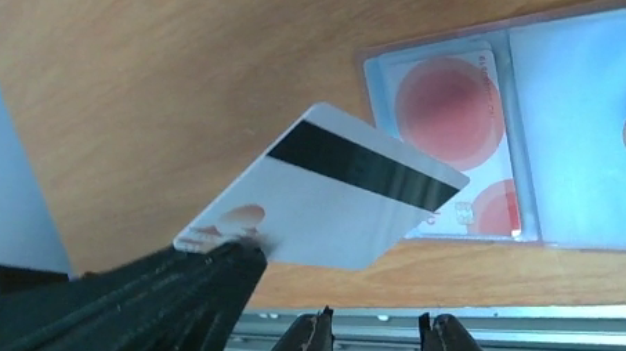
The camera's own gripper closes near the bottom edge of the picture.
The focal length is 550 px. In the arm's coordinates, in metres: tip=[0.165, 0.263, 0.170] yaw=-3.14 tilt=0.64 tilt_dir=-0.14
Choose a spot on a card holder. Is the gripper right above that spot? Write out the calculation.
Card holder: pixel (587, 120)
Where the gripper would land: (609, 127)
Error right in the picture ~ -0.008 m
Error up in the picture ~ 0.001 m
Picture right, in the arm's axes = (cos(yaw), sin(yaw)) = (cos(-3.14), sin(-3.14)) = (-1.000, -0.002)
Picture up, in the arm's axes = (-sin(yaw), cos(yaw)) = (0.002, -1.000)
Move = error right * picture right + error up * picture up = -0.008 * (-1.000, -0.002) + 0.001 * (0.002, -1.000) = (0.008, -0.001) m
Goal = tip + move = (0.165, 0.263) + (0.008, -0.001) = (0.173, 0.262) m
Length of the move = sqrt(0.008**2 + (-0.001)**2) = 0.008 m
Lined up (within 0.02 m)? 0.008 < 0.02, so yes
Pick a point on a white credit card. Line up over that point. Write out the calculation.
White credit card: pixel (339, 190)
Where the gripper would land: (609, 127)
Error right in the picture ~ -0.041 m
Error up in the picture ~ 0.004 m
Picture right, in the arm's axes = (cos(yaw), sin(yaw)) = (cos(-3.14), sin(-3.14)) = (-1.000, -0.002)
Picture up, in the arm's axes = (-sin(yaw), cos(yaw)) = (0.002, -1.000)
Move = error right * picture right + error up * picture up = -0.041 * (-1.000, -0.002) + 0.004 * (0.002, -1.000) = (0.041, -0.004) m
Goal = tip + move = (0.165, 0.263) + (0.041, -0.004) = (0.206, 0.259) m
Length of the move = sqrt(0.041**2 + (-0.004)**2) = 0.041 m
Lined up already (within 0.02 m)? 0.041 >= 0.02, so no
